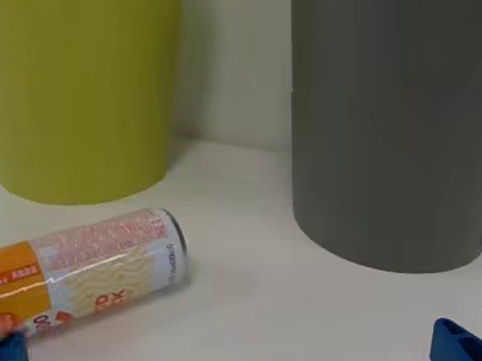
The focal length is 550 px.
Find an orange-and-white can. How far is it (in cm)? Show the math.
Position in the image: (41, 285)
Edge pixels: (55, 233), (78, 316)
Apparent size = √((78 − 55)² + (316 − 233)²) = 86 px
Real size ≈ 5.0 cm
Distance = focal length × real size / apparent size = 550 × 5.0 / 86 = 32.0 cm
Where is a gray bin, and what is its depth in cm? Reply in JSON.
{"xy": [417, 87], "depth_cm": 32.0}
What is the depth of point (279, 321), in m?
0.338
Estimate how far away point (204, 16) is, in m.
0.542
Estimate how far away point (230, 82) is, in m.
0.564
